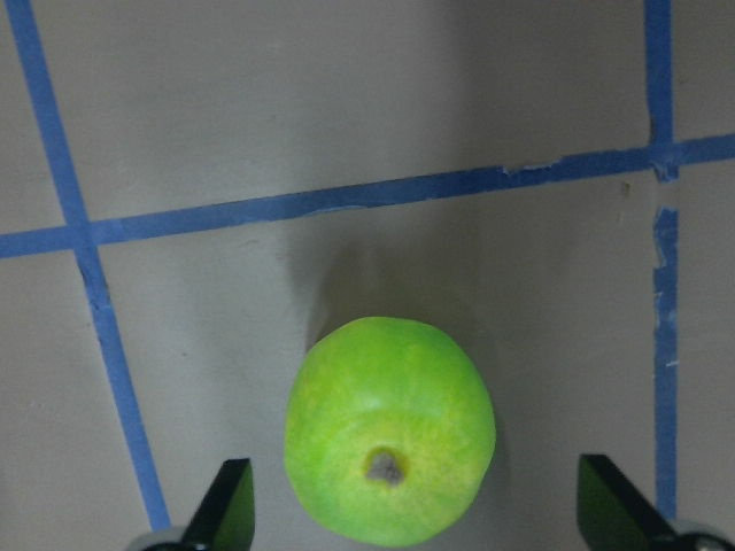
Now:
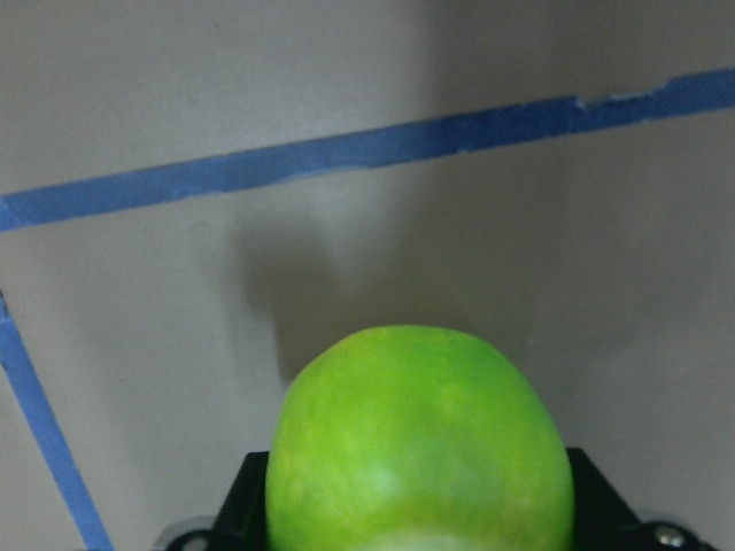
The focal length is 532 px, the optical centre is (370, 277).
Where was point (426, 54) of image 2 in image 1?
[406, 137]
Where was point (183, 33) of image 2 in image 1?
[252, 119]
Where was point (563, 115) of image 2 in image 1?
[494, 177]
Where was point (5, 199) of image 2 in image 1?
[121, 221]
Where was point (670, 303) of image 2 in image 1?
[573, 307]
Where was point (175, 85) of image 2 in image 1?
[243, 151]
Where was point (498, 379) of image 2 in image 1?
[450, 348]
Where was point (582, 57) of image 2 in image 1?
[505, 142]
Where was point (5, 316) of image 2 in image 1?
[107, 303]
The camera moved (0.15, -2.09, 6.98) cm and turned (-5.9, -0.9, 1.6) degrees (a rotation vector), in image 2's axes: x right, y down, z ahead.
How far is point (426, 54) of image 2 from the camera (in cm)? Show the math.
In image 1: (406, 137)
Lens distortion: small
Corrected for the turn = (406, 137) rotated by (5.9, 0.9, -1.6) degrees = (411, 75)
Parallax in y = 75 − 54 = 21 px
Pixels from centre = 75 − 277 = -202 px
Depth = (focal length × move down − pixels from centre × move ahead) ÷ parallax = (532 × (-2.09) − (-202) × 6.98) ÷ 21 = (-1111.88 − (-1409.96)) ÷ 21 = 298.08 ÷ 21 = 14.2 cm
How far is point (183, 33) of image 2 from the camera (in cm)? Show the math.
In image 1: (252, 119)
Lens distortion: small
Corrected for the turn = (252, 119) rotated by (5.9, 0.9, -1.6) degrees = (251, 61)
Parallax in x = 251 − 183 = 68 px
Pixels from centre = 251 − 370 = -119 px
Depth = (focal length × move right − pixels from centre × move ahead) ÷ parallax = (532 × 0.15 − (-119) × 6.98) ÷ 68 = (79.8 − (-830.62)) ÷ 68 = 910.42 ÷ 68 = 13.4 cm
